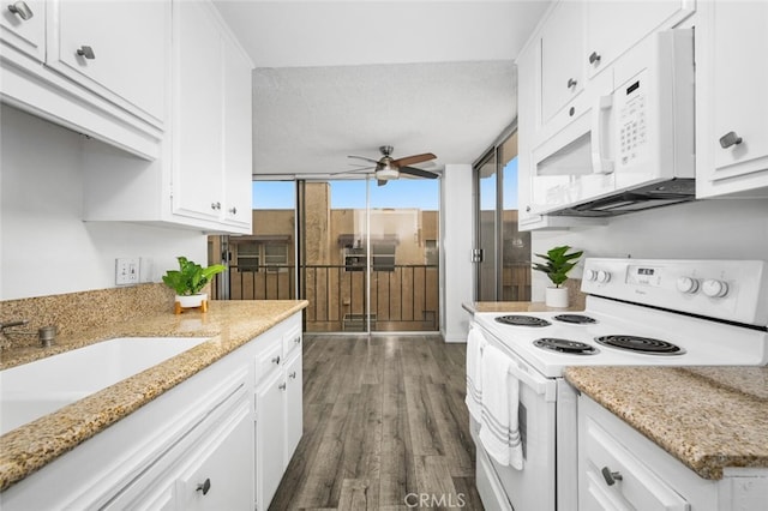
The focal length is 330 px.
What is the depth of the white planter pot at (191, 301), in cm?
169.2
